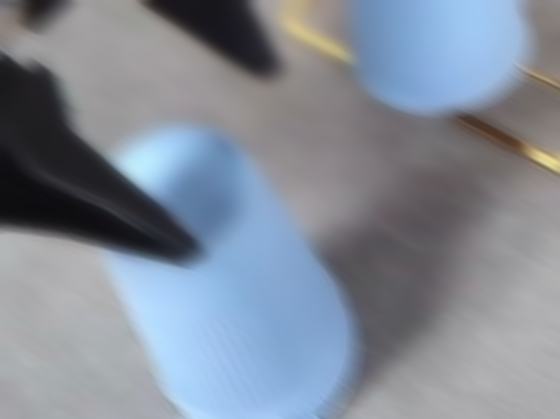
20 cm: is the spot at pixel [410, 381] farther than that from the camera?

yes

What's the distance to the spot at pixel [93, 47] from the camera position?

55.7 cm

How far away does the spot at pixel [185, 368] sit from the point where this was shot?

36.6 cm

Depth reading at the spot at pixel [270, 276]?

34.3 cm

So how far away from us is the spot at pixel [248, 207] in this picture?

32.4 cm

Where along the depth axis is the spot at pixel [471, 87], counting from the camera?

41.1 cm

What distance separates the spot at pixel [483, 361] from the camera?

40.2 cm

